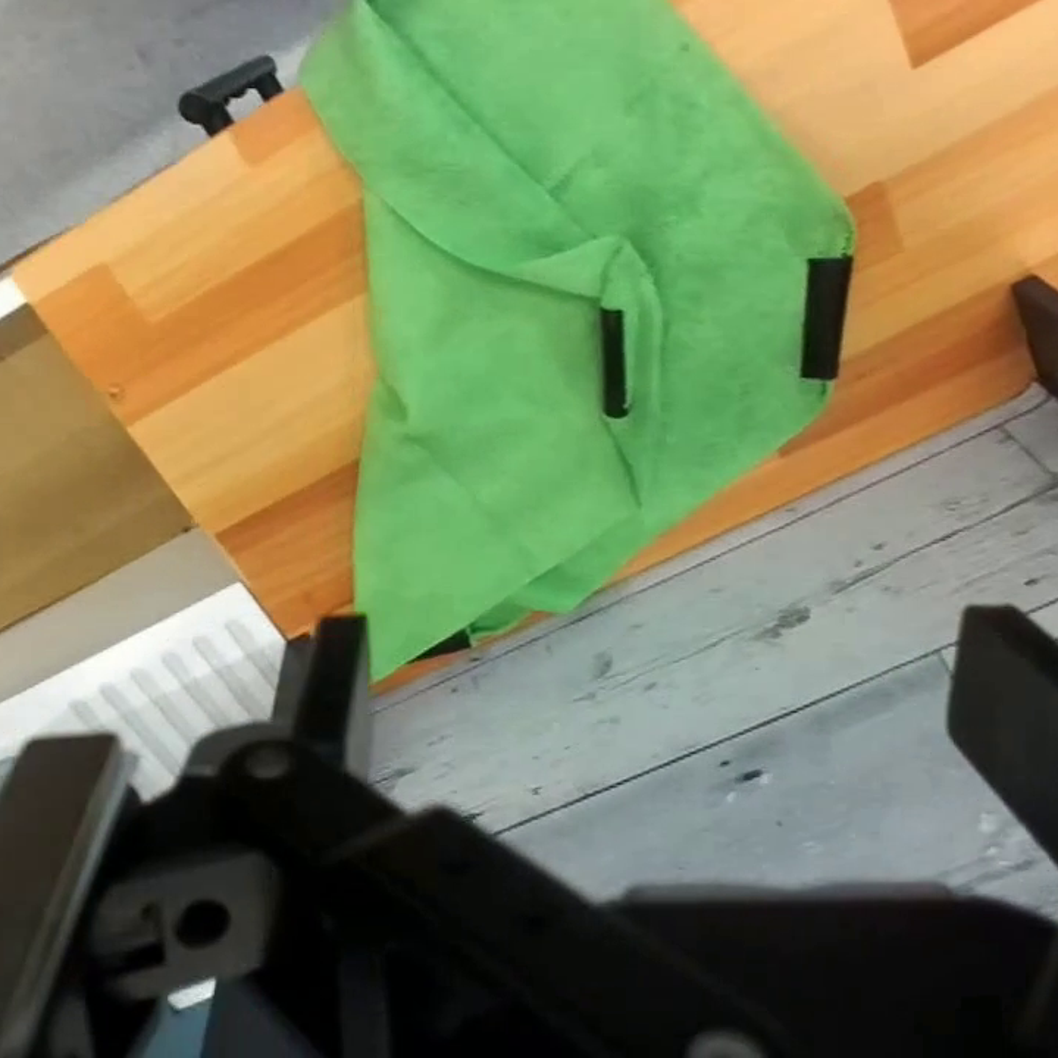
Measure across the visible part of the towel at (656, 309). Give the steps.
Real size ≈ 19.0 cm
Opposite edges: (372, 339), (848, 289)
Apparent size = √((848 − 372)² + (339 − 289)²) = 479 px
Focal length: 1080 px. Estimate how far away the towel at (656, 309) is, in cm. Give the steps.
Depth = focal length × real size ÷ apparent size = 1080 × 19.0 ÷ 479 = 42.8 cm
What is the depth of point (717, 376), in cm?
44.4
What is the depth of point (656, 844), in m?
0.36
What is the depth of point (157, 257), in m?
0.43
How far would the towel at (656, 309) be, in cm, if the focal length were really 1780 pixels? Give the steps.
Depth = focal length × real size ÷ apparent size = 1780 × 19.0 ÷ 479 = 70.6 cm
